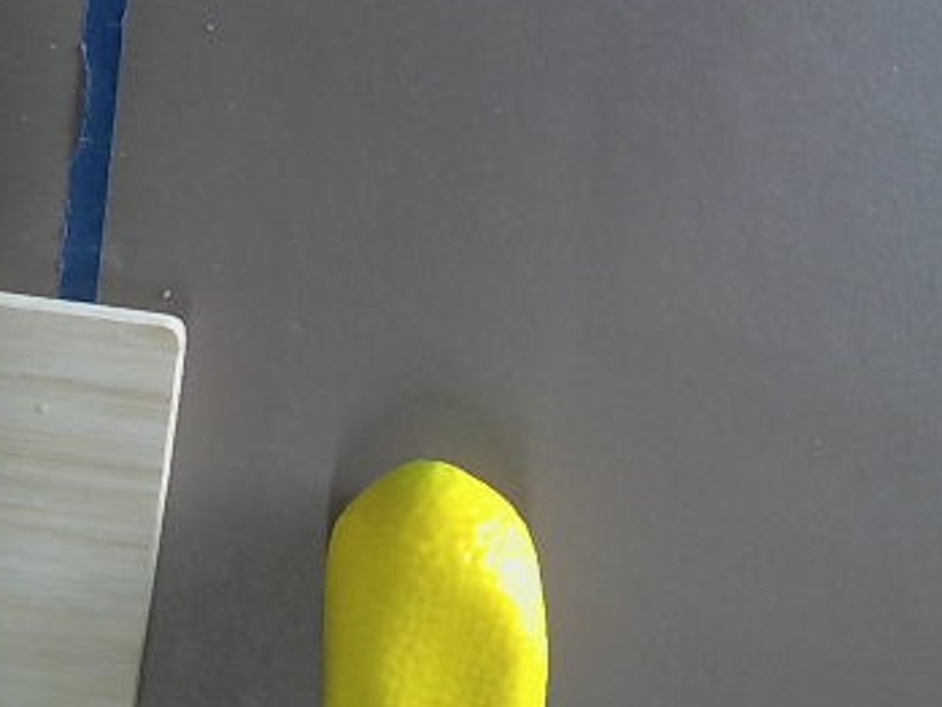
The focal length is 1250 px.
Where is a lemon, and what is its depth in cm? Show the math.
Location: (433, 605)
Edge pixels: (325, 644), (546, 644)
Size in pixels = 546 − 325 = 221 px
Real size ≈ 5.2 cm
Depth = focal length × real size / size in pixels = 1250 × 5.2 / 221 = 29.4 cm
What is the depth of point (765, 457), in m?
0.331
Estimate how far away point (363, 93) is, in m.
0.322
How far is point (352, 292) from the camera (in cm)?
32.5
